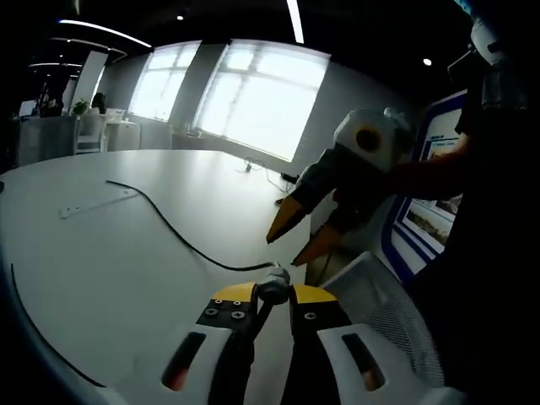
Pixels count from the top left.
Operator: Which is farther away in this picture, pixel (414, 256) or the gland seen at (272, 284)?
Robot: Pixel (414, 256) is farther.
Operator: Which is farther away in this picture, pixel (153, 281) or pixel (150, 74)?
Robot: Pixel (150, 74) is farther.
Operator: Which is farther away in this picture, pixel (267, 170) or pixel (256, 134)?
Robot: Pixel (256, 134) is farther.
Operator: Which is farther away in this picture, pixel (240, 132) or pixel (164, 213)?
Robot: Pixel (240, 132) is farther.
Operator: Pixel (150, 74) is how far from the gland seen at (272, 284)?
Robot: About 5.09 metres, straight-line.
